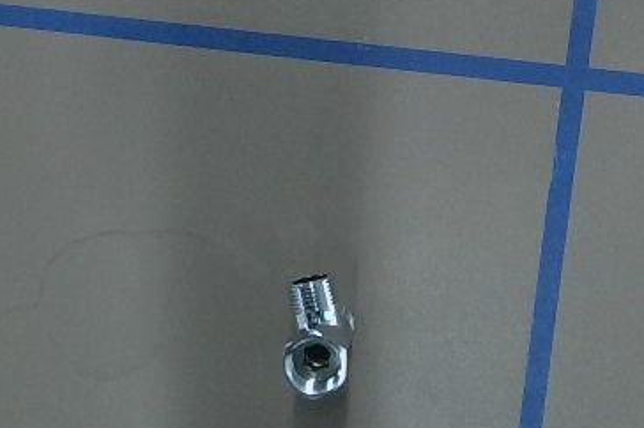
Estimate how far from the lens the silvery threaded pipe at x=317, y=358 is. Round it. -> I'd estimate 0.33 m.
